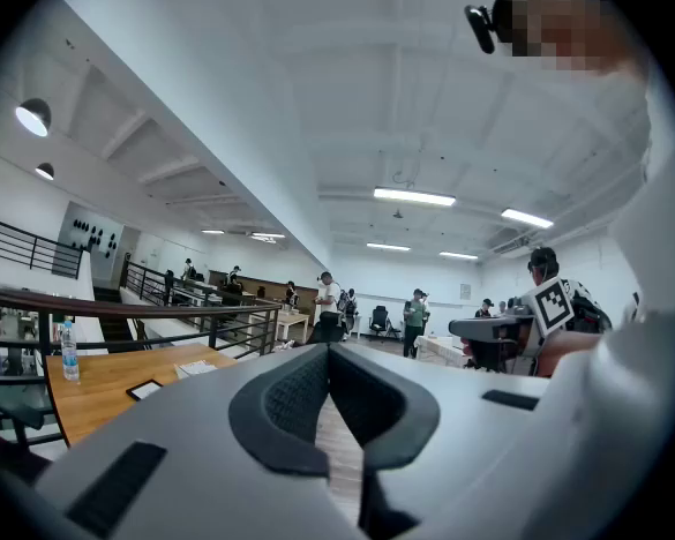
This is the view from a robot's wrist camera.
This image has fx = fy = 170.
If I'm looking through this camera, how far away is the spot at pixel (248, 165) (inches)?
About 56.0 in
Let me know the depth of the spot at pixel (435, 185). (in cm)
About 311.6 cm
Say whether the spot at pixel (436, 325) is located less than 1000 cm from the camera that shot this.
Yes
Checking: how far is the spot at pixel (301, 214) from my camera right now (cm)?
About 302.5 cm
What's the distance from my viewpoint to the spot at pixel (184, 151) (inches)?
About 101.3 in
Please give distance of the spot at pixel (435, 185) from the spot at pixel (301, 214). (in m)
About 2.785 m
